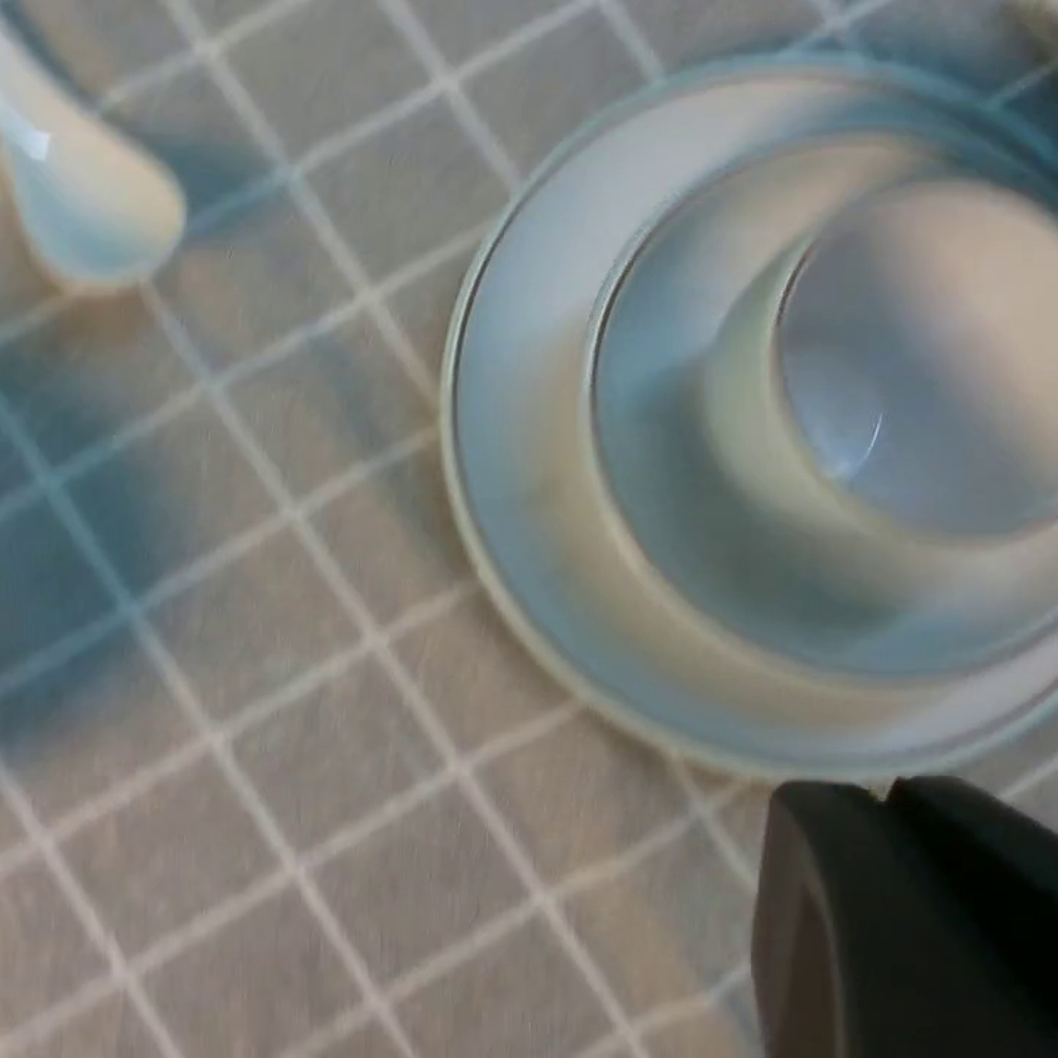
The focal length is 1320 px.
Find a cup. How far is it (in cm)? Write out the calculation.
Location: (916, 391)
Endpoints: (820, 225), (1017, 537)
Span in the image = sqrt((1017 - 820)**2 + (537 - 225)**2) = 369 px
Actual span ~ 7.0 cm
Depth = focal length * actual span / span in the image = 1320 * 7.0 / 369 = 25.0 cm
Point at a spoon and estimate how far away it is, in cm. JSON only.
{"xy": [99, 196], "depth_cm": 32.0}
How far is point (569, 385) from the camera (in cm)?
32.4
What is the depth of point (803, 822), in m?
0.11
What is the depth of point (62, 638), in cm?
32.5
